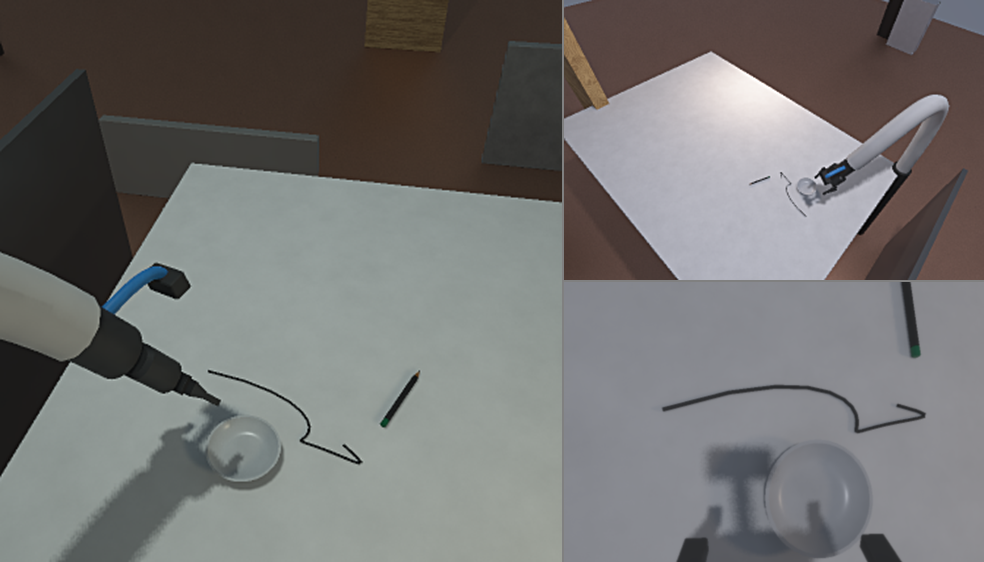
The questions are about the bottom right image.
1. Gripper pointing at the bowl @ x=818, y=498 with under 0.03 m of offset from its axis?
nope
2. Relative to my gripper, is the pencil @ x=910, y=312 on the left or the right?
right
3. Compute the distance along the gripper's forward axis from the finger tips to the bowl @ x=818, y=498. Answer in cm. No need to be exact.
10
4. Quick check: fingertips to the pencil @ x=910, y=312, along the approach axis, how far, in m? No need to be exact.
0.21
